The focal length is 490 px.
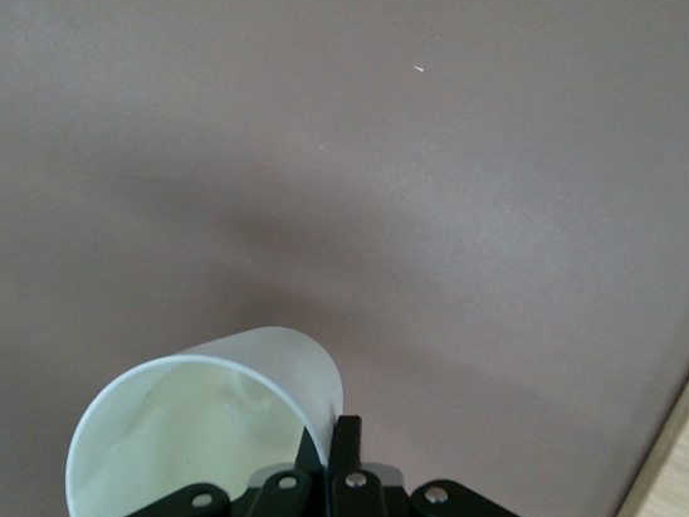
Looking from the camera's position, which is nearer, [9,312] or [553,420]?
[553,420]

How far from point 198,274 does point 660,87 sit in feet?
0.971

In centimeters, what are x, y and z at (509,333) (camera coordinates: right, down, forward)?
(10.1, 4.6, 29.2)

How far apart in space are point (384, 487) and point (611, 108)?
256 millimetres

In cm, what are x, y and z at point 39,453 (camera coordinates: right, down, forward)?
(-20.2, 12.9, 32.6)

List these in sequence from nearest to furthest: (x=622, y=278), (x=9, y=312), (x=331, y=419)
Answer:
(x=331, y=419) < (x=622, y=278) < (x=9, y=312)

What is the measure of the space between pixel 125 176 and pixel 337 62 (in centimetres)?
14.7

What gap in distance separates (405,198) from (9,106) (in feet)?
0.820

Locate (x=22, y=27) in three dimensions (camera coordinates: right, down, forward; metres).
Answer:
(-0.195, -0.140, 0.302)

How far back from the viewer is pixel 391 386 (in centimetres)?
30.1

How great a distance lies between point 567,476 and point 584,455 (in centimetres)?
1.6

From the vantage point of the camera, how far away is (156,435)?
0.554 feet

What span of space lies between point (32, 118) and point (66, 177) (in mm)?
41

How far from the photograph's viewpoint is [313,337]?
30.3 centimetres

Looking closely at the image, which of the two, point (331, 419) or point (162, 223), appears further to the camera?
point (162, 223)

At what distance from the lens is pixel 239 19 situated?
0.290 metres

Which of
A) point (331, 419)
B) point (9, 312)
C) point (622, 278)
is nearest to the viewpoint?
point (331, 419)

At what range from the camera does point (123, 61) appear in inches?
11.75

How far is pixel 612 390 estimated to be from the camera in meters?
0.289

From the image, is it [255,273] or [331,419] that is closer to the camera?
[331,419]

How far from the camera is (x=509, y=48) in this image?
27.8 centimetres

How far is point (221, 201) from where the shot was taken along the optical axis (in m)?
0.301

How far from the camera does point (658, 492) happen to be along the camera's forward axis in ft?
0.906
